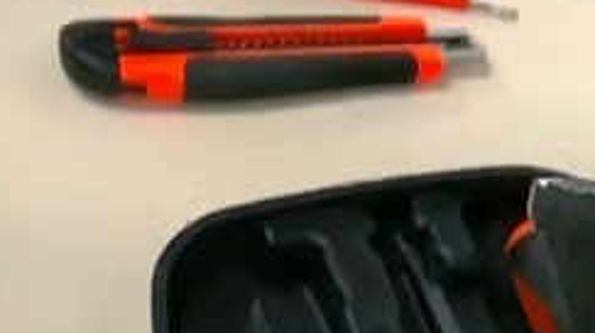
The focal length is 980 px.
Compute the real length of the black-and-orange utility knife at (162,59).
=> approx. 6.0 inches
Range to the black-and-orange utility knife at (162,59)?
=> approx. 13.1 inches
